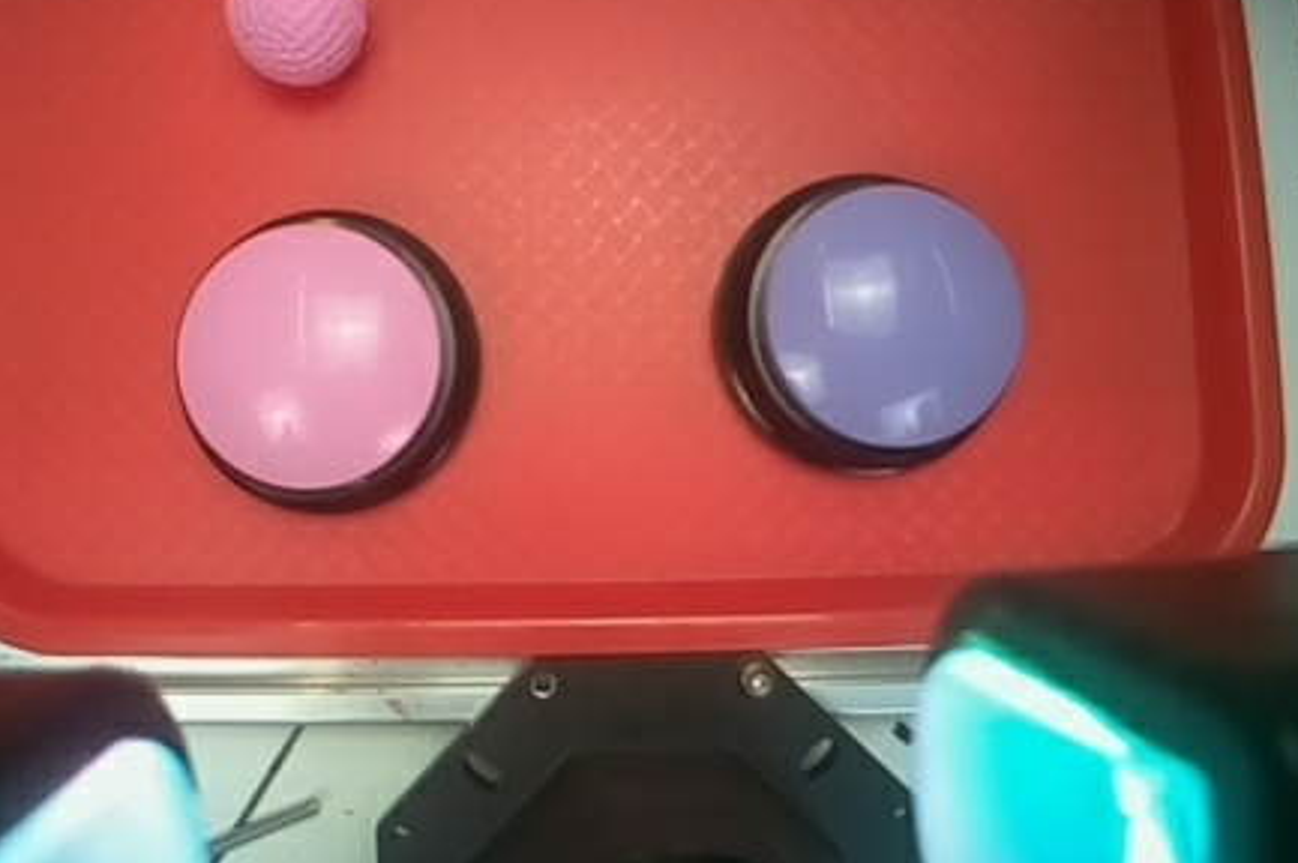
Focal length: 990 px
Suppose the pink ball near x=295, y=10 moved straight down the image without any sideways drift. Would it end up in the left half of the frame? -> yes
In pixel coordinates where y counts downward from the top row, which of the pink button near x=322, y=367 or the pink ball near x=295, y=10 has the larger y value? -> the pink button
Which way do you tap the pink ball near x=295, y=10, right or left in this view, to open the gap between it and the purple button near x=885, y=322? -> left
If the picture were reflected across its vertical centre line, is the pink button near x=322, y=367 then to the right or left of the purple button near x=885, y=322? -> right
